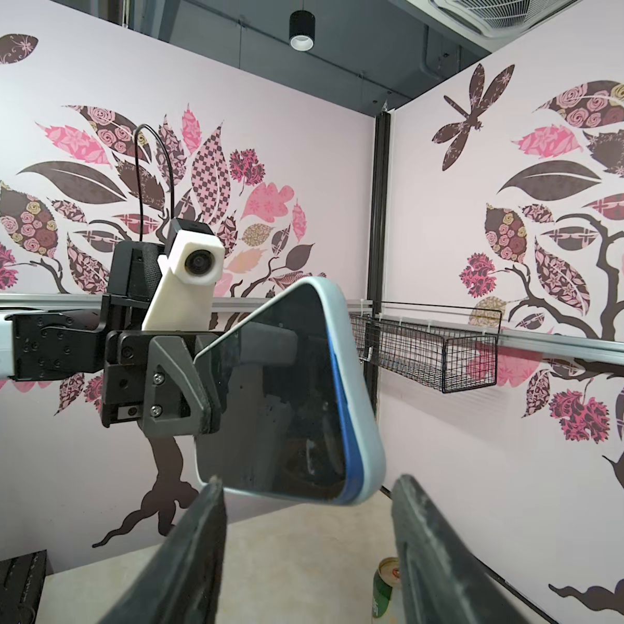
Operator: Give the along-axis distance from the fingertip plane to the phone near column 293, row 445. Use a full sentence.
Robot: The remaining forward travel before the fingers are even with the phone near column 293, row 445 is 3.3 centimeters.
